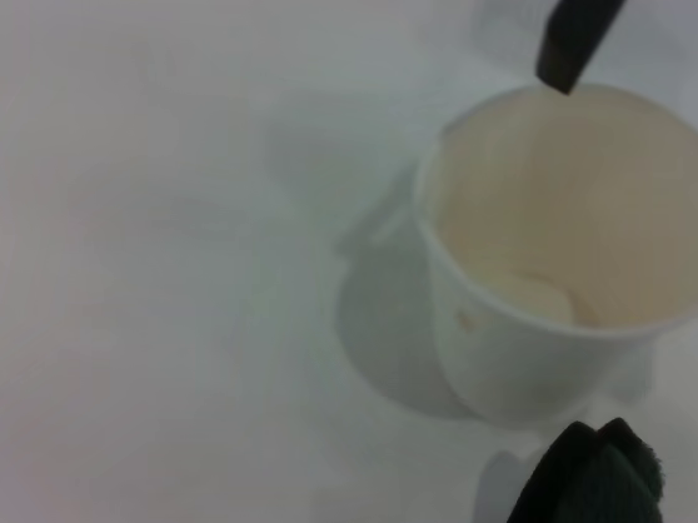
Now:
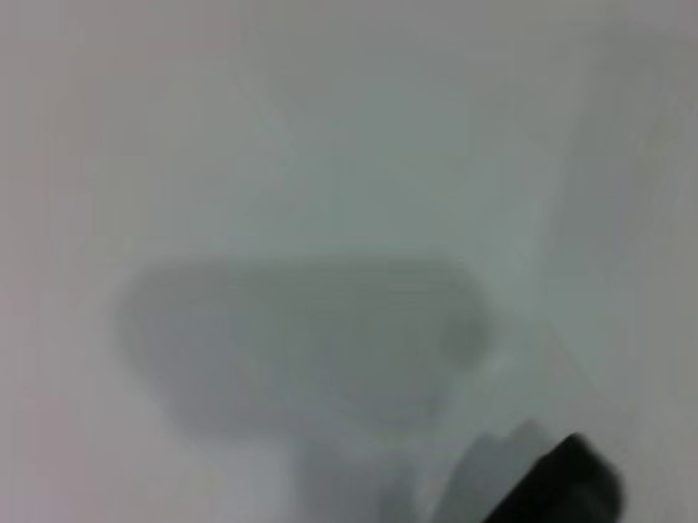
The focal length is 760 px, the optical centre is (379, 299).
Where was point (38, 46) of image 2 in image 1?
out of view
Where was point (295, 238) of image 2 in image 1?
out of view
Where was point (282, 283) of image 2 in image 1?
out of view
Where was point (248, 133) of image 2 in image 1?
out of view
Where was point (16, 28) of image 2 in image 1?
out of view
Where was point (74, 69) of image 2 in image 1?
out of view
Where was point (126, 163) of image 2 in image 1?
out of view
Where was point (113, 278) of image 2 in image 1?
out of view
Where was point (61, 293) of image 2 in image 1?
out of view
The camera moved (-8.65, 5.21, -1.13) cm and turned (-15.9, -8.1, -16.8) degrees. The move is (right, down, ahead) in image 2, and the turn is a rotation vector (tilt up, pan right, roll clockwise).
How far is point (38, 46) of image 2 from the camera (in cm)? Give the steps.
Same point in image 1: out of view, so can't triangulate
Depth ≈ 24.0 cm
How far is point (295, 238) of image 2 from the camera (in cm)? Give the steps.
Same point in image 1: out of view, so can't triangulate
Depth ≈ 22.9 cm
